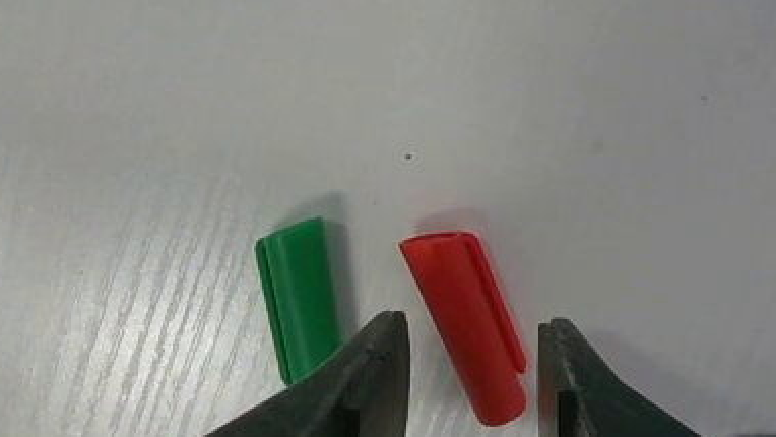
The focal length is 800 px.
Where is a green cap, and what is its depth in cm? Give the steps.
Position in the image: (293, 259)
Edge pixels: (266, 308), (334, 294)
Apparent size = sqrt((334 - 266)^2 + (308 - 294)^2) = 69 px
Physical size ≈ 1.4 cm
Distance from the camera = focal length * physical size / apparent size = 800 * 1.4 / 69 = 16.2 cm
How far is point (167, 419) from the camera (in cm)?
16.8
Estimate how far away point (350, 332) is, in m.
0.165
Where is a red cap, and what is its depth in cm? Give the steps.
Position in the image: (451, 269)
Edge pixels: (435, 233), (517, 415)
Apparent size = sqrt((517 - 435)^2 + (415 - 233)^2) = 200 px
Physical size ≈ 4.2 cm
Distance from the camera = focal length * physical size / apparent size = 800 * 4.2 / 200 = 16.8 cm
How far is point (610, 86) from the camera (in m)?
0.157
